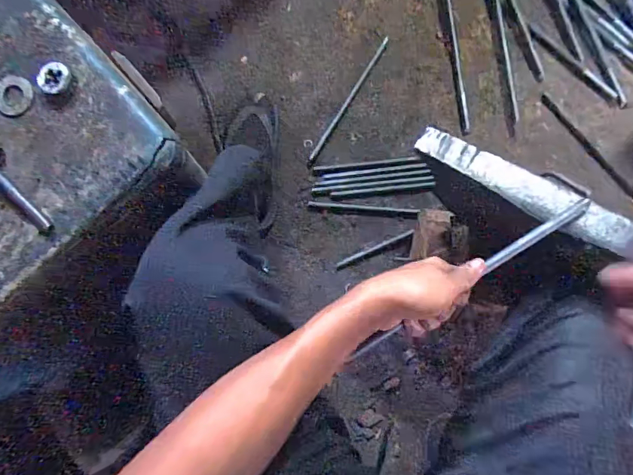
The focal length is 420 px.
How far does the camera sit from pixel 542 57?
851 millimetres

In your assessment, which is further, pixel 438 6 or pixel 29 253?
pixel 438 6

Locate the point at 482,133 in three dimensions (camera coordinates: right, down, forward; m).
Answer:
(0.326, -0.205, 0.829)

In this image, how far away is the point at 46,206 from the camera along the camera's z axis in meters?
0.433

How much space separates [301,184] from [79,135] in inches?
16.84

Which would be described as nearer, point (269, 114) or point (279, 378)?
point (279, 378)

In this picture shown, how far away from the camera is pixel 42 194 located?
1.419 ft

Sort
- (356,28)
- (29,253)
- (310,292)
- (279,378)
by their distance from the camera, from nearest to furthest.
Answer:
(279,378) → (29,253) → (310,292) → (356,28)

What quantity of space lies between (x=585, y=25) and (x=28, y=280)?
1.060m

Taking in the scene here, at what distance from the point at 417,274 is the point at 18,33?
1.594 feet

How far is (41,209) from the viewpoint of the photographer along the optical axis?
431 millimetres

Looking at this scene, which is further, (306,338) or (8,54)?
(8,54)

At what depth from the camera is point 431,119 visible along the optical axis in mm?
836

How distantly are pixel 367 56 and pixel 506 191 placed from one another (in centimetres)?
50.0

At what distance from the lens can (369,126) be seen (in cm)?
84.3

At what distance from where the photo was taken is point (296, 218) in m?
0.793

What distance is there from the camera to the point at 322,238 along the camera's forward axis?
802 millimetres

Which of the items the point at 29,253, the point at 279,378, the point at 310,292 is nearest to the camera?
the point at 279,378

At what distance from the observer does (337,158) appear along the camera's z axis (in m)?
0.832

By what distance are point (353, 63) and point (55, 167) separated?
0.605 meters

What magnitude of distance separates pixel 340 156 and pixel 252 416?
607 mm

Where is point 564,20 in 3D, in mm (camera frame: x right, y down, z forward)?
(507, -443, 864)

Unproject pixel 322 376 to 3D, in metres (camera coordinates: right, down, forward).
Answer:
(0.006, 0.122, 0.370)
